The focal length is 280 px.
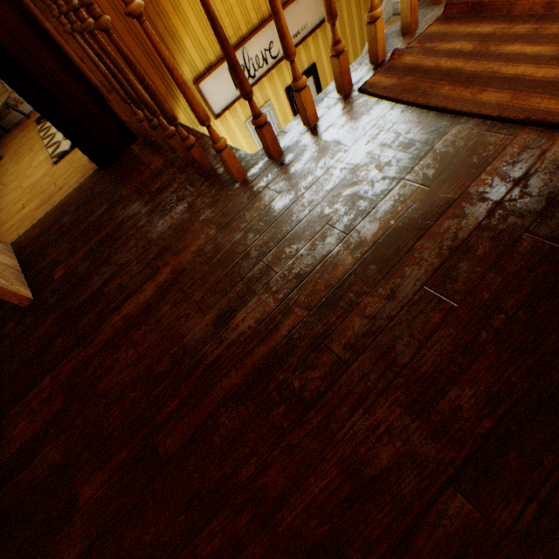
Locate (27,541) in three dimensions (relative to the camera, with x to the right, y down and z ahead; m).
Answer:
(-1.07, 1.11, 1.18)

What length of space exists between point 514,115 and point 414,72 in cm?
71

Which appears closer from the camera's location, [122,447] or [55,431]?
[122,447]

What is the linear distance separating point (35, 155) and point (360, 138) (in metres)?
5.07

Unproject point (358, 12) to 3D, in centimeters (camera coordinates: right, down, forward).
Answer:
(106, -358, 375)

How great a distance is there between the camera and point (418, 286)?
108cm

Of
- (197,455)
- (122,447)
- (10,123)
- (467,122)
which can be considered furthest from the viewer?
(10,123)

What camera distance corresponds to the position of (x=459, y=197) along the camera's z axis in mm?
1202

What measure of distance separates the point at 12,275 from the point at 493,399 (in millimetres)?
3154

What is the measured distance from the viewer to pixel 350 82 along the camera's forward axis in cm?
188

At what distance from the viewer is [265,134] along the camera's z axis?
169cm

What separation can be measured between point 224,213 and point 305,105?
33.2 inches

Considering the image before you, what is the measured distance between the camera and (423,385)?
0.92 meters

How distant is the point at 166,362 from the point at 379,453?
3.30ft

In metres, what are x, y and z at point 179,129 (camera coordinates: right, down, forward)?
(-0.64, -0.96, 1.78)

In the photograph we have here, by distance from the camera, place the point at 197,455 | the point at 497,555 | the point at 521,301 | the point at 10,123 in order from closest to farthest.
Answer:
the point at 497,555 → the point at 521,301 → the point at 197,455 → the point at 10,123

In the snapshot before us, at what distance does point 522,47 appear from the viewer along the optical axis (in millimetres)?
1452

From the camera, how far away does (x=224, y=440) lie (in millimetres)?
1077

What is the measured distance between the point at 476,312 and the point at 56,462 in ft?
6.33

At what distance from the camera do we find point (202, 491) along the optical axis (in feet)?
3.34

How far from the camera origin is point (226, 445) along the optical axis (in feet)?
3.49

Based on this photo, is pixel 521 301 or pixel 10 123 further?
pixel 10 123

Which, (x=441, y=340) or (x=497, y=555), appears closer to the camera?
(x=497, y=555)
